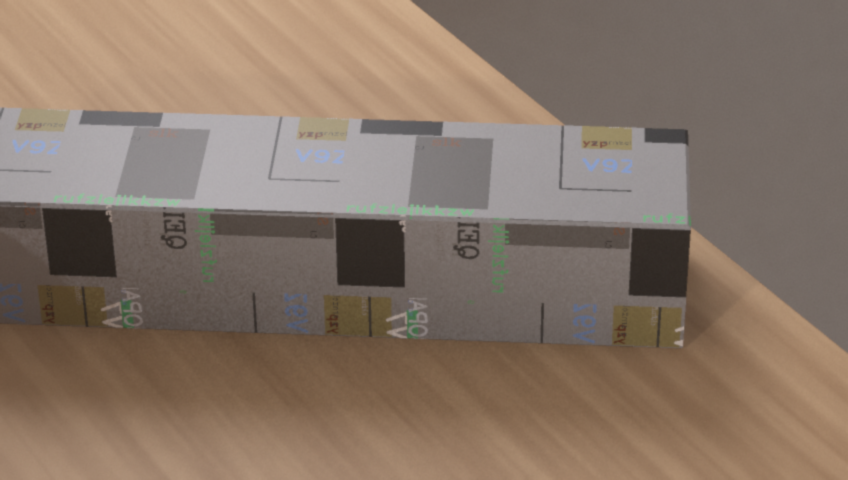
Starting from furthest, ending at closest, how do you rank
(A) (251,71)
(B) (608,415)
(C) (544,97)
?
(C) (544,97) → (A) (251,71) → (B) (608,415)

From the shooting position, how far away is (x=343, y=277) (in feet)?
1.961

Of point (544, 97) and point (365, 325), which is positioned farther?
point (544, 97)

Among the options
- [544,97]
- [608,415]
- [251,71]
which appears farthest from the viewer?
[544,97]

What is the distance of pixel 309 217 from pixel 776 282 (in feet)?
4.623

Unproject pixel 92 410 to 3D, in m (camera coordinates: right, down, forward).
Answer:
(-0.076, 0.039, 0.589)

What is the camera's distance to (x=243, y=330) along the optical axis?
60.9 centimetres

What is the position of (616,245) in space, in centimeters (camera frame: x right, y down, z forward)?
(4.4, 0.1, 58.7)

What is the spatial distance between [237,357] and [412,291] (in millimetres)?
44

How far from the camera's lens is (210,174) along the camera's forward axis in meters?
0.600

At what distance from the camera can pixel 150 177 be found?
0.599m

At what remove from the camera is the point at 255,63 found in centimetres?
70.4

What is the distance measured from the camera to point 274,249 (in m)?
0.594

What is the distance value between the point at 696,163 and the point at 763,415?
1516 mm

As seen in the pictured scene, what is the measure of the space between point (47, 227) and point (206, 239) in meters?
0.037

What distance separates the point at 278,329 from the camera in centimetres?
60.8

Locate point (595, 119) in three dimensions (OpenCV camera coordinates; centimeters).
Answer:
(14.3, -10.0, 214.2)

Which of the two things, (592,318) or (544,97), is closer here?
(592,318)

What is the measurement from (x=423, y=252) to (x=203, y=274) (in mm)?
52

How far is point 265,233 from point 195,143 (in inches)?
1.32

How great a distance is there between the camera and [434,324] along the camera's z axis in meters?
0.604

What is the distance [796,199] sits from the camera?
2.051 metres

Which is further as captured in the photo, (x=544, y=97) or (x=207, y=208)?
(x=544, y=97)
